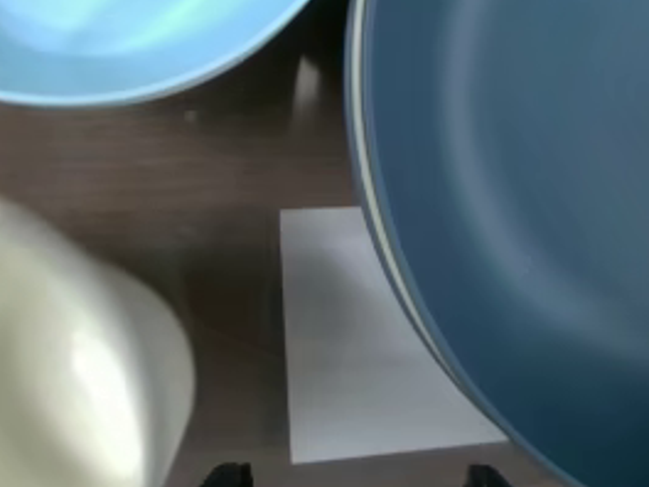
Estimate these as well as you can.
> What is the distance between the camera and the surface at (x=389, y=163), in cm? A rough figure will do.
Approximately 18 cm.
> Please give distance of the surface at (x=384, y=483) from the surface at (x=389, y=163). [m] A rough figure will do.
Approximately 0.11 m.
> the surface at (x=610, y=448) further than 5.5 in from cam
Yes
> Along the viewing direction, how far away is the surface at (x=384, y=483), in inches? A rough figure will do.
Maybe 9 in.
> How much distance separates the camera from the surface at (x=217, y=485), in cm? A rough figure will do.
I'd estimate 9 cm.
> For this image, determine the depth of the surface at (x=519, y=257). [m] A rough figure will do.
Around 0.21 m.
